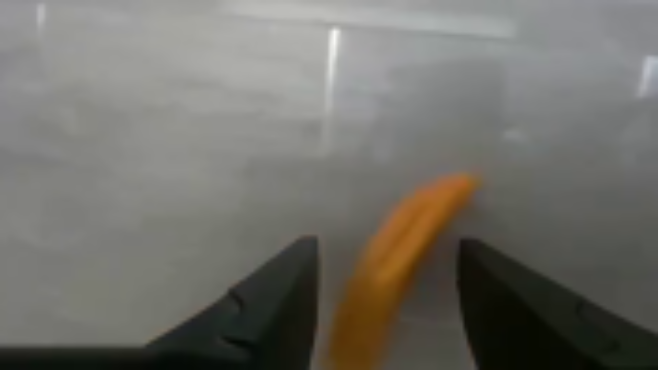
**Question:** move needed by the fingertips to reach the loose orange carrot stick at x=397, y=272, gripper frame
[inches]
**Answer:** right: 0.1 inches / down: 0.2 inches / back: 0.0 inches

